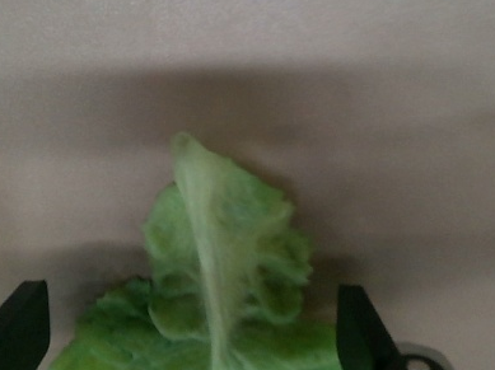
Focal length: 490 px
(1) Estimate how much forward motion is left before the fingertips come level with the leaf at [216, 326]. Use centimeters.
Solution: It's 0.7 centimeters.
